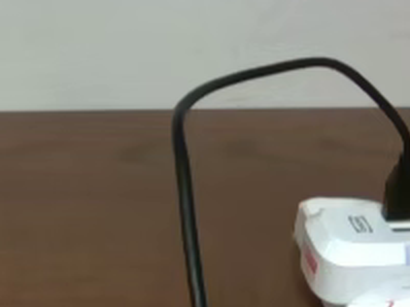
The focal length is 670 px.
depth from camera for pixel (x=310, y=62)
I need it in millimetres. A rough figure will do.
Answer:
613 mm
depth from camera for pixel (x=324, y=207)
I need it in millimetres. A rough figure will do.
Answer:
371 mm
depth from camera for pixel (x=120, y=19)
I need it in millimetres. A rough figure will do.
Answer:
587 mm
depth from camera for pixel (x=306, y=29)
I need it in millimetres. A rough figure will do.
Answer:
612 mm
